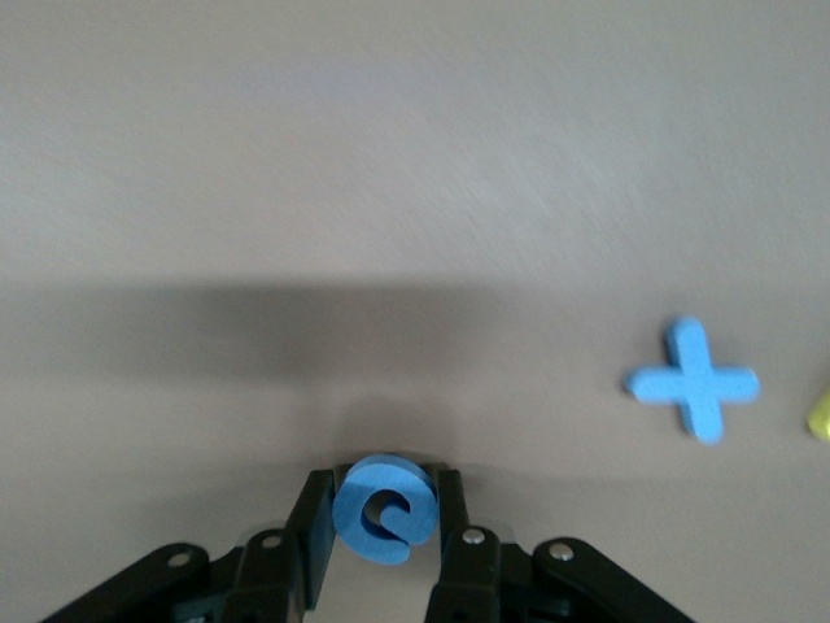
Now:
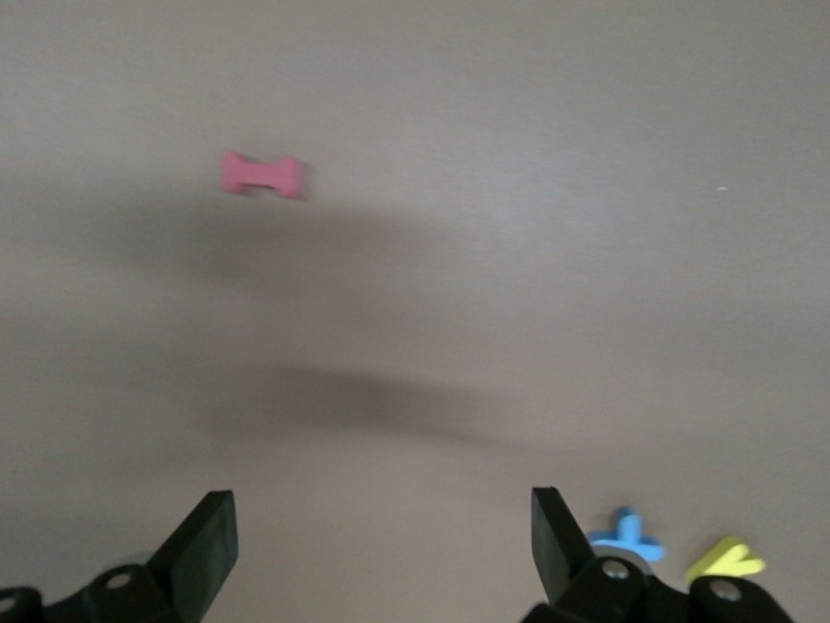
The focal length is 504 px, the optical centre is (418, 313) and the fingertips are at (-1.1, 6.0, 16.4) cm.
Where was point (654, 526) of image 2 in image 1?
[729, 345]
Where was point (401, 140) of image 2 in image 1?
out of view
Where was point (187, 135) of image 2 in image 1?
out of view
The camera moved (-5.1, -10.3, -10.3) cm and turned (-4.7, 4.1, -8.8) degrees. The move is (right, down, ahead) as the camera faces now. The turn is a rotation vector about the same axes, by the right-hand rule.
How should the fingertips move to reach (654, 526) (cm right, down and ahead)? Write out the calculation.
In image 1: (729, 345)
Lens distortion: small
With the camera's turn undone = (729, 345) rotated by (4.7, -4.1, 8.8) degrees = (675, 346)
Disparity in y = 346 - 526 = -180 px
Pixels from centre = 346 - 313 = 33 px
Depth = (focal length · move down - pixels from centre · move ahead) / disparity = (504 · (-10.3) - 33 · (-10.3)) / (-180) = (-5191.2 - (-339.9)) / (-180) = -4851.3 / (-180) = 27.0 cm
Right of the camera ≈ 12.7 cm
Down from the camera ≈ 11.5 cm
From the fingertips = (right, down, depth) - fingertips = (12.7, 11.5, 27.0) - (-1.1, 6.0, 16.4) = (13.8, 5.5, 10.6) cm
Between the fingers? no
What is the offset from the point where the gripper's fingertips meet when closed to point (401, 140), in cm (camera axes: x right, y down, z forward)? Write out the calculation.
In image 1: out of view, so can't triangulate
Depth ≈ 22.0 cm
Right of the camera = (x - centre x) · depth / focal length = (401 - 418) · 22.0 / 504 = -0.7 cm
Down from the camera = (y - centre y) · depth / focal length = (140 - 313) · 22.0 / 504 = -7.6 cm
From the fingertips = (right, down, depth) - fingertips = (-0.7, -7.6, 22.0) - (-1.1, 6.0, 16.4) = (0.4, -13.6, 5.6) cm
Between the fingers? no
